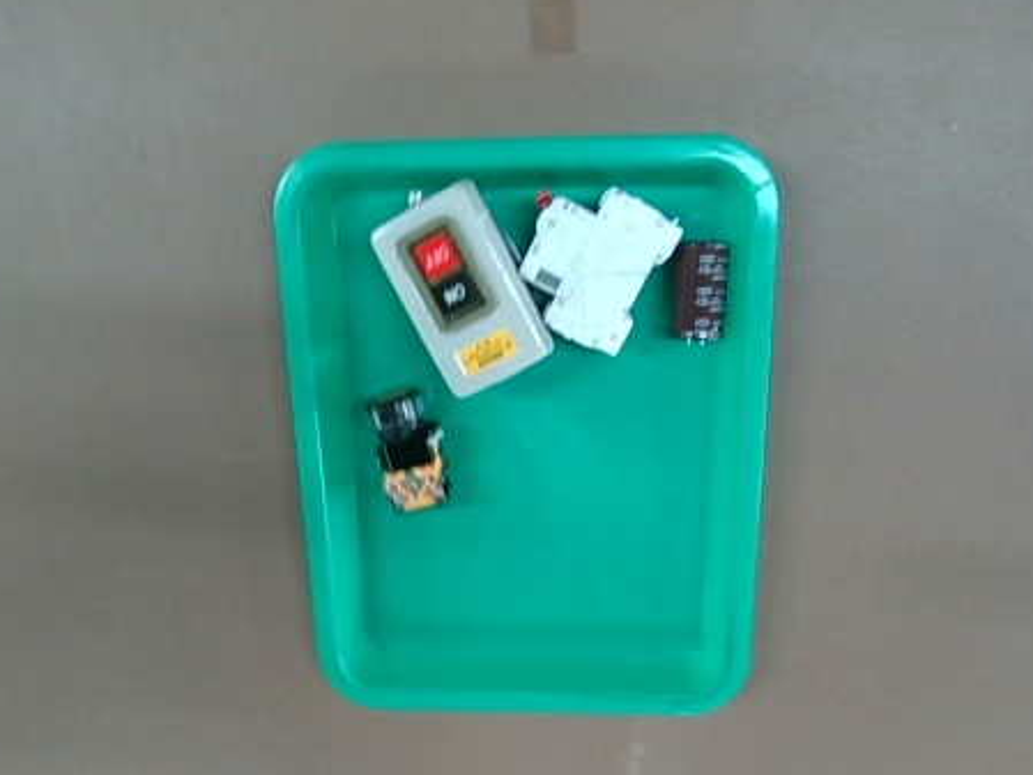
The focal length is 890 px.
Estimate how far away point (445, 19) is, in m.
0.456
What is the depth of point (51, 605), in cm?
58.8
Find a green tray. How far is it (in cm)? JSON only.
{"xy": [578, 578], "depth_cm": 55.3}
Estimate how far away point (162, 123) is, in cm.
48.3
